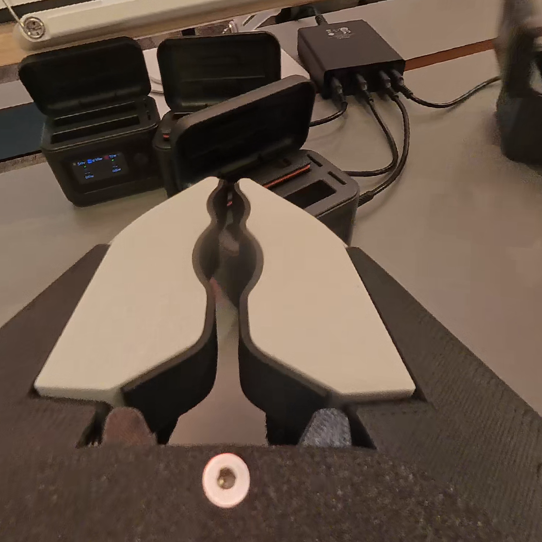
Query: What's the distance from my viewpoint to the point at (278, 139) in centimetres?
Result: Approximately 19.5 cm
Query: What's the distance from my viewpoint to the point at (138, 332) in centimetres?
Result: Approximately 7.3 cm
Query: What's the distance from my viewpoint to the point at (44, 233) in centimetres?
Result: Approximately 24.1 cm
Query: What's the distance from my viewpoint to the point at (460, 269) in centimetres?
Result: Approximately 22.0 cm
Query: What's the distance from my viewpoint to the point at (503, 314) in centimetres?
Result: Approximately 20.4 cm
